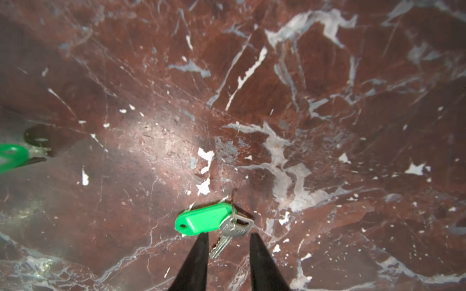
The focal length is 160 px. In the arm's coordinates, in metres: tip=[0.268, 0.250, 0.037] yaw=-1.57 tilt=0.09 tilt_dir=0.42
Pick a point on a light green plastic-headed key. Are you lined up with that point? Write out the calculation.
Light green plastic-headed key: at (199, 220)
Where the gripper would land: (226, 205)
Error right in the picture ≈ -0.020 m
Error up in the picture ≈ -0.013 m
Picture right, in the arm's axes = (cos(yaw), sin(yaw)) = (cos(-1.57), sin(-1.57)) = (0.001, -1.000)
Picture up, in the arm's axes = (-sin(yaw), cos(yaw)) = (1.000, 0.001)
Move = error right × picture right + error up × picture up = -0.020 × (0.001, -1.000) + (-0.013) × (1.000, 0.001) = (-0.013, 0.020) m
New position = tip + move = (0.268, 0.250) + (-0.013, 0.020) = (0.255, 0.270) m
Length of the move = √((-0.013)² + 0.020²) = 0.024 m
Lined up (within 0.02 m)? 0.024 ≥ 0.02, so no
